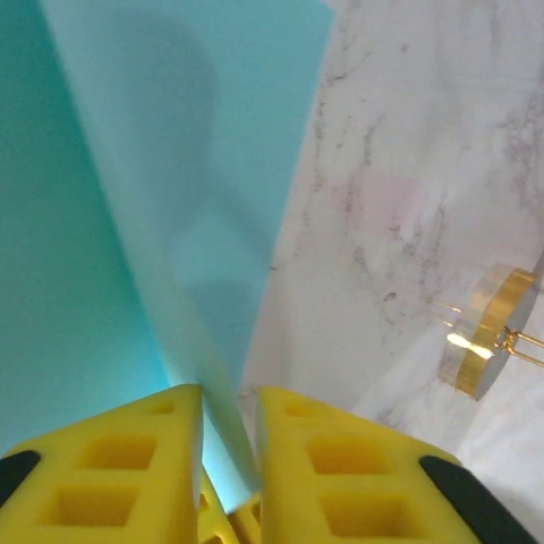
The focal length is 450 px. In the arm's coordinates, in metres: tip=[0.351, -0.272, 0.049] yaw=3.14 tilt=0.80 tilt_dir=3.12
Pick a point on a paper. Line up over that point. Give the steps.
Paper: at (91, 204)
Where the gripper would land: (127, 329)
Gap right in the image ≈ -0.004 m
Gap up in the image ≈ 0.037 m
Image right, in the arm's axes = (cos(yaw), sin(yaw)) = (cos(3.14), sin(3.14)) = (-1.000, 0.002)
Image up, in the arm's axes = (-sin(yaw), cos(yaw)) = (-0.002, -1.000)
Move = gap right × image right + gap up × image up = -0.004 × (-1.000, 0.002) + 0.037 × (-0.002, -1.000) = (0.004, -0.037) m
New position = tip + move = (0.351, -0.272) + (0.004, -0.037) = (0.355, -0.309) m
Length of the move = √(0.004² + (-0.037)²) = 0.037 m
Lined up to begin with (within 0.02 m)? 0.037 ≥ 0.02, so no
